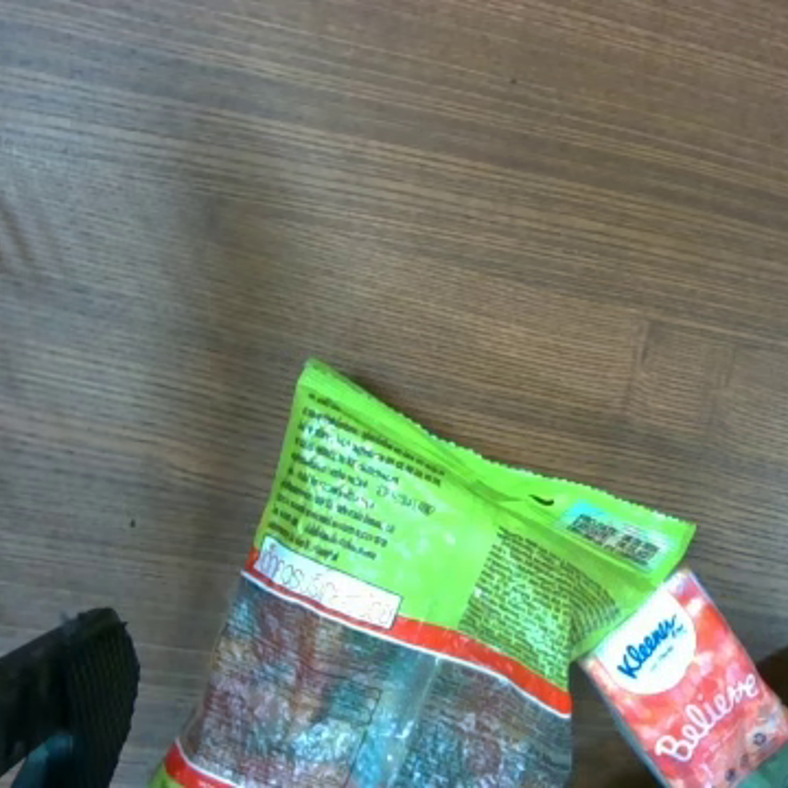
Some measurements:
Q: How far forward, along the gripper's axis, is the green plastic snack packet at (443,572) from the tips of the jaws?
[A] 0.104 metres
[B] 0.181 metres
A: A
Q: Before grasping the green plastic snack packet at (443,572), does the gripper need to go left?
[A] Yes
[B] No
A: A
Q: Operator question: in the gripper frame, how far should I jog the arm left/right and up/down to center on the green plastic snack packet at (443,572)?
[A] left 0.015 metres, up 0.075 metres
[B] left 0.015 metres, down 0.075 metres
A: B
